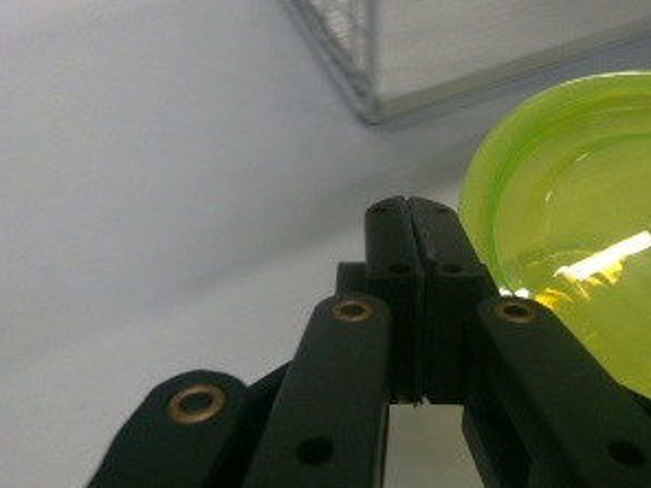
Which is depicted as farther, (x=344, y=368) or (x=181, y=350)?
(x=181, y=350)

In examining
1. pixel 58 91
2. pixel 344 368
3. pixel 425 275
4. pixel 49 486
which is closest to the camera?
pixel 344 368

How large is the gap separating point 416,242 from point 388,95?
0.106 metres

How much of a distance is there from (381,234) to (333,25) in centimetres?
14.7

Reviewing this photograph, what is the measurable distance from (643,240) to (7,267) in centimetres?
22.1

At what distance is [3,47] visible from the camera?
0.239 meters

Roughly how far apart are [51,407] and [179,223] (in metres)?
0.070

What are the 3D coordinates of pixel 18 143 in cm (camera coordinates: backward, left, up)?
(-20.6, 12.3, 4.0)

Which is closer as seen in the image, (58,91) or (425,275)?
(425,275)

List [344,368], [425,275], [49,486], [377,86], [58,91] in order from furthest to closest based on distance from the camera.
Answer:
[58,91] > [377,86] > [49,486] > [425,275] > [344,368]

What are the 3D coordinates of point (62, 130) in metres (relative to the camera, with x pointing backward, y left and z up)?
(-0.209, 0.108, 0.047)

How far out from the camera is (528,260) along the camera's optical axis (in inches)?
6.08

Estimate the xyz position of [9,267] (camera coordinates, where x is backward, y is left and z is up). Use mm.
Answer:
(-175, 108, -8)

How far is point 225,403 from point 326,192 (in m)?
0.127

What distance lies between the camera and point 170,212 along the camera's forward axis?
18.2 cm

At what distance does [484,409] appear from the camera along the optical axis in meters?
0.075

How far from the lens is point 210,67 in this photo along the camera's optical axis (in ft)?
0.737

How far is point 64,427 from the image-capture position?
0.144 m

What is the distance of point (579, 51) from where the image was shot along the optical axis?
206mm

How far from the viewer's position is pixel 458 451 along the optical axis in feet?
0.434

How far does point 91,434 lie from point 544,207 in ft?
0.523

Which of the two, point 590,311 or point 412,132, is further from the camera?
point 412,132

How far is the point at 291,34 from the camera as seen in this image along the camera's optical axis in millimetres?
235
